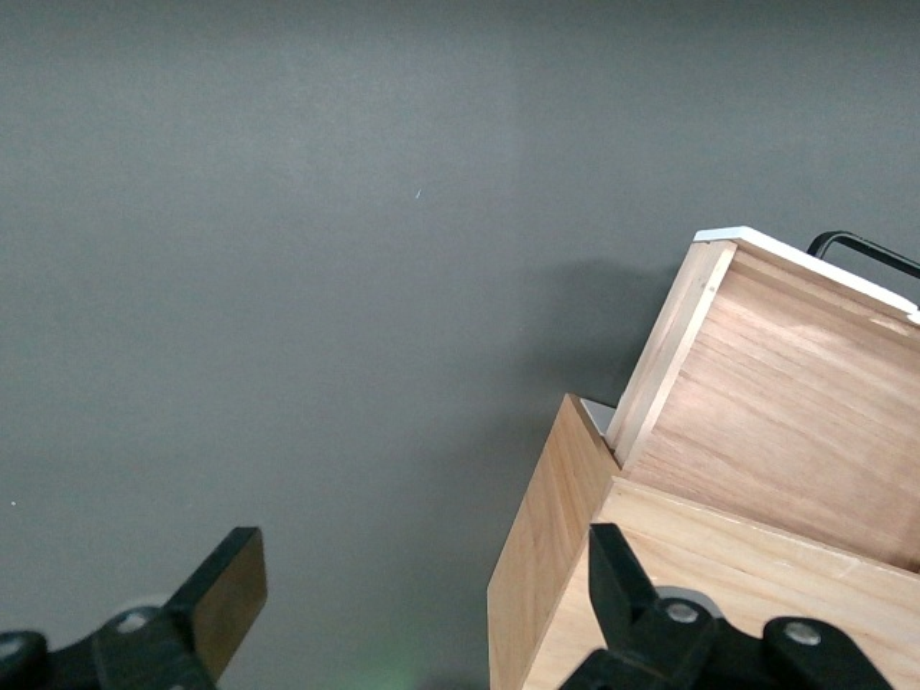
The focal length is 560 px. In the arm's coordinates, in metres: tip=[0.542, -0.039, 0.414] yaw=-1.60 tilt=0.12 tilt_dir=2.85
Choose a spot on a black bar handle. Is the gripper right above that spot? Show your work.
Black bar handle: pixel (851, 240)
Where the gripper would land: (467, 328)
Gap right in the picture ~ 0.296 m
Gap up in the picture ~ 0.086 m
Picture right, in the arm's axes = (cos(yaw), sin(yaw)) = (cos(-1.60), sin(-1.60)) = (-0.029, -1.000)
Picture up, in the arm's axes = (-sin(yaw), cos(yaw)) = (1.000, -0.029)
Move = gap right * picture right + gap up * picture up = 0.296 * (-0.029, -1.000) + 0.086 * (1.000, -0.029) = (0.077, -0.298) m
Target = tip + move = (0.542, -0.039) + (0.077, -0.298) = (0.619, -0.337) m
Length of the move = sqrt(0.077**2 + (-0.298)**2) = 0.308 m
Lined up (within 0.02 m)? 0.308 >= 0.02, so no
